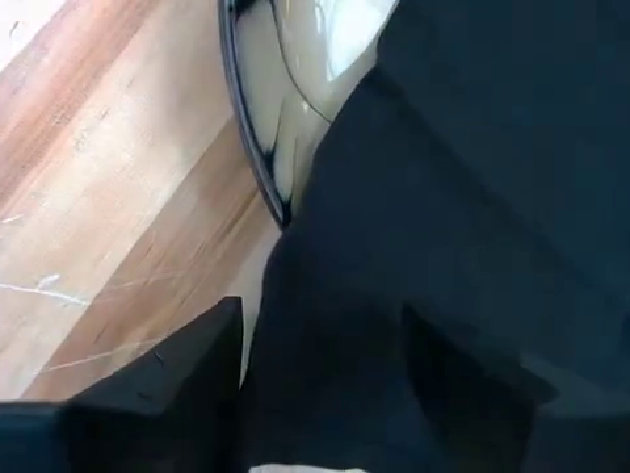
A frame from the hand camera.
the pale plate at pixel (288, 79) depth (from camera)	10.8cm
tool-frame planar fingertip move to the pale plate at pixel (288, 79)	0.9cm left / 5.7cm up
